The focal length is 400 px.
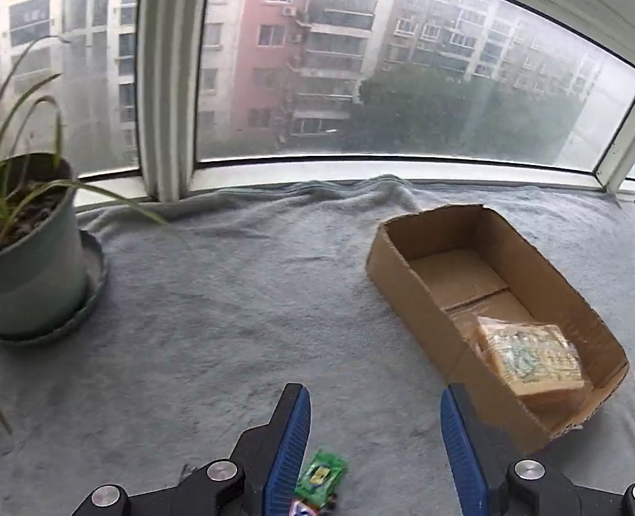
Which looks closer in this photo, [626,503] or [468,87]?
[626,503]

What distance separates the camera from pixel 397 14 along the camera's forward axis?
0.426 meters

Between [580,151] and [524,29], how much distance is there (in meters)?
0.369

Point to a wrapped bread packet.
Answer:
(530, 357)

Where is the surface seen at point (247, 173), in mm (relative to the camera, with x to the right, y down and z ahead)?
(-92, -109, 504)

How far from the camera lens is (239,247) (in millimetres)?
429

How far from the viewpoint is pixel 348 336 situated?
36.3 centimetres

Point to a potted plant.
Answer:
(25,256)

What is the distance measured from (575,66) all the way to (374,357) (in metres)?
0.614

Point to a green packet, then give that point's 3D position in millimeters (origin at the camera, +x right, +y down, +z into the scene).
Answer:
(322, 474), at (-1, 154, 257)

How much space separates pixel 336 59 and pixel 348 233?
0.719ft

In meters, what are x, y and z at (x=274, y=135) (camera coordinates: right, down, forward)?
(-0.059, -0.159, 0.505)

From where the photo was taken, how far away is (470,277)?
1.457 ft

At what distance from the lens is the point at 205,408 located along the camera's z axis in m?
0.291

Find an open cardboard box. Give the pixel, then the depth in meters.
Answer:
[579, 314], 0.363 meters

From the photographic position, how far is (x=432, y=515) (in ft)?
0.809

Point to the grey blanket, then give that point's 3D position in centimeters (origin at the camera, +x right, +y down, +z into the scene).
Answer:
(253, 314), at (-6.0, 5.2, 36.7)

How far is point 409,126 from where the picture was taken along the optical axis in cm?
56.0

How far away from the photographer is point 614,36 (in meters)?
0.442

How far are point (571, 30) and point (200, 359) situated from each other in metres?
0.693

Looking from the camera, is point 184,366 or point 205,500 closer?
point 205,500

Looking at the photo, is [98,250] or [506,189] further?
[506,189]
